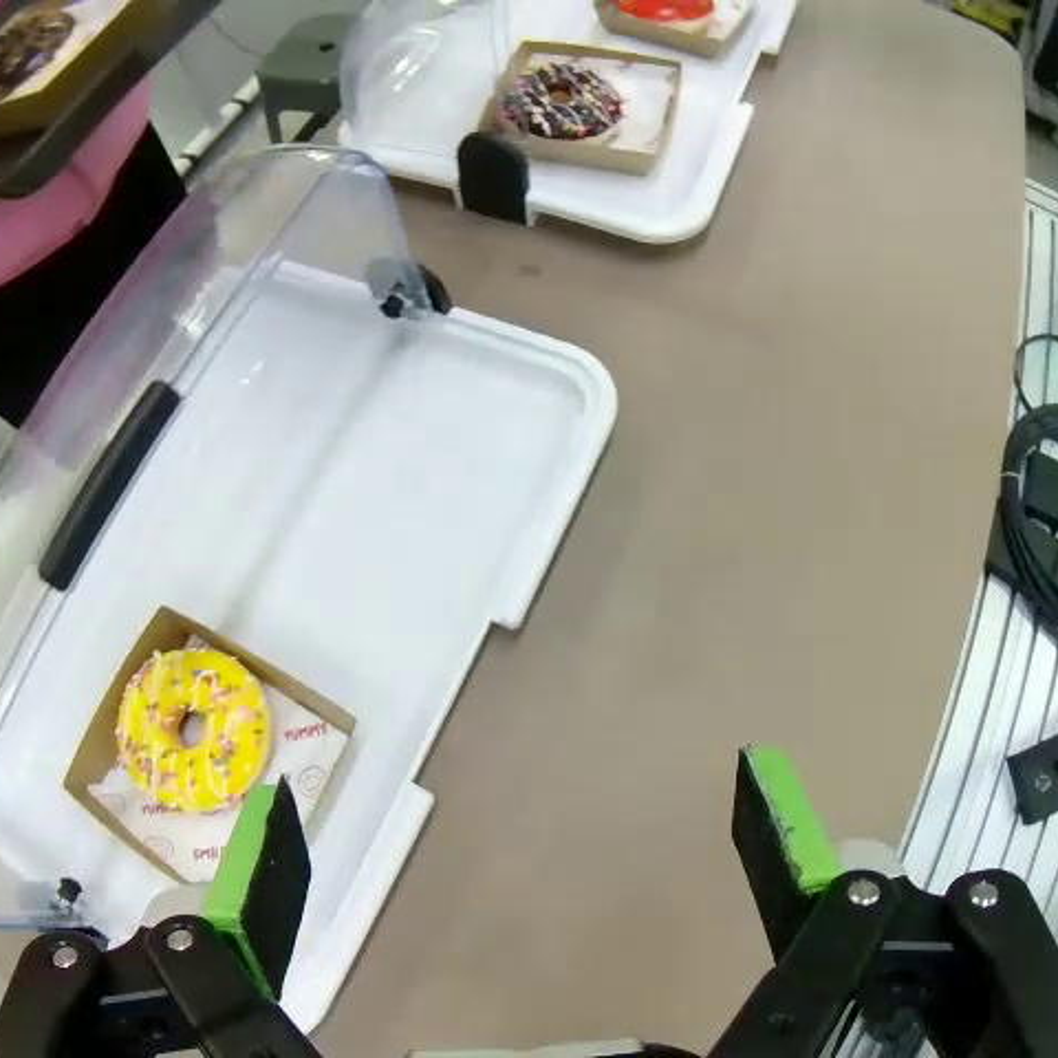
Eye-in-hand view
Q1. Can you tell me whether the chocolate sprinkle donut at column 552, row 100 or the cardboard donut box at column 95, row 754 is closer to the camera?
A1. The cardboard donut box.

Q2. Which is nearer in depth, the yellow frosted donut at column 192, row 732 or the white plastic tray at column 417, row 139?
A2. The yellow frosted donut.

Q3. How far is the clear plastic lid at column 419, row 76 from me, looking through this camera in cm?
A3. 62.9 cm.

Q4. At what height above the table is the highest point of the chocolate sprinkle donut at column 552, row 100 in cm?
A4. 4.3 cm.

